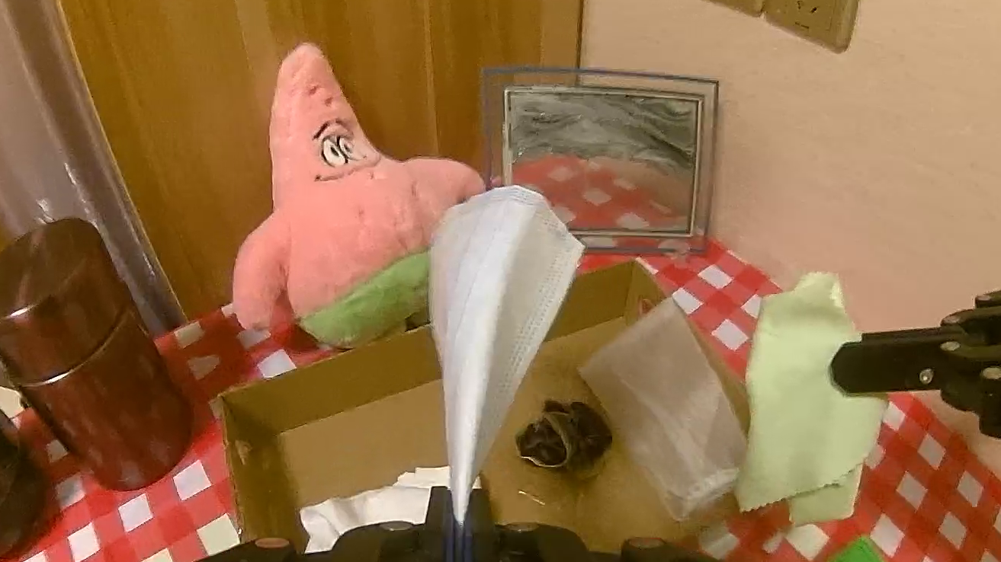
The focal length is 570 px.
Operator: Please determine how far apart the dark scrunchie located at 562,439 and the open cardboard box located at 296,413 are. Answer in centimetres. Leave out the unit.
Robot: 19.6
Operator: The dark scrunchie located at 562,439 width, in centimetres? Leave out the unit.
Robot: 5.4
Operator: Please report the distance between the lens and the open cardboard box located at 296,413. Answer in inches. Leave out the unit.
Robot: 16.2
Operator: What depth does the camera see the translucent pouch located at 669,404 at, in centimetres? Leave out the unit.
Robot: 37.2
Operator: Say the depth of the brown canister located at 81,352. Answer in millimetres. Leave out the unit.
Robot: 305
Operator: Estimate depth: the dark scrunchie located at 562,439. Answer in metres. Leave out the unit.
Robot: 0.379
